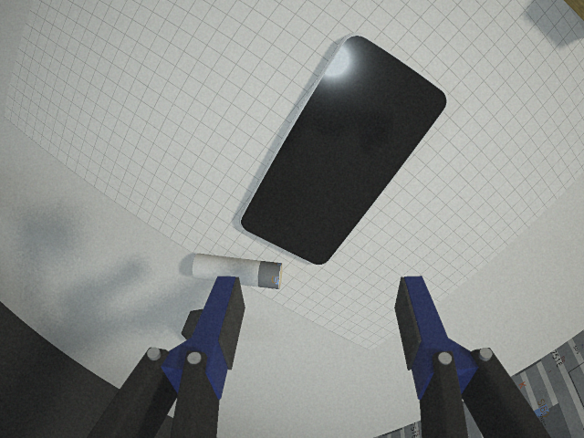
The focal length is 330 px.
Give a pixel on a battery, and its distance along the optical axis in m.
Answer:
[238,267], 0.251 m

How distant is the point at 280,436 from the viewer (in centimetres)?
47.0

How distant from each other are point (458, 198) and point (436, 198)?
17mm

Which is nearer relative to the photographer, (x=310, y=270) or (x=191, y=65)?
(x=191, y=65)

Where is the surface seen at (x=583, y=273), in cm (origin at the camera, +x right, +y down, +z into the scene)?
(29.3, 5.6, 24.1)

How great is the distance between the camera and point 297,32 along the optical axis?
0.569 feet

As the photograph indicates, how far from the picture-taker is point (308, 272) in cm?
26.7

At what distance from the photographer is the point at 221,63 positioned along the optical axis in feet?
0.615

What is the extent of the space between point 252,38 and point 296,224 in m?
0.127

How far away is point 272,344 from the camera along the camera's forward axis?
32.5 cm

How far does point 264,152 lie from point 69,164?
0.172 meters

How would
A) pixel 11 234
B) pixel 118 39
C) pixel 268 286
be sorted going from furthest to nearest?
pixel 11 234 > pixel 268 286 > pixel 118 39

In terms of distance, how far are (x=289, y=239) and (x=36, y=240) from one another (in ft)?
0.936

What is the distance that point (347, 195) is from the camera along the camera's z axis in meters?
0.218

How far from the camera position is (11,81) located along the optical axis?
7.84 inches

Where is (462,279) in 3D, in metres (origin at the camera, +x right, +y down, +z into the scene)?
(0.146, 0.053, 0.256)

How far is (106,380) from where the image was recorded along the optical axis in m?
0.444

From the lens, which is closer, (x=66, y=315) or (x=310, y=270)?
(x=310, y=270)

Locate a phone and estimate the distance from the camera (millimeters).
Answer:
[342, 149], 201 millimeters
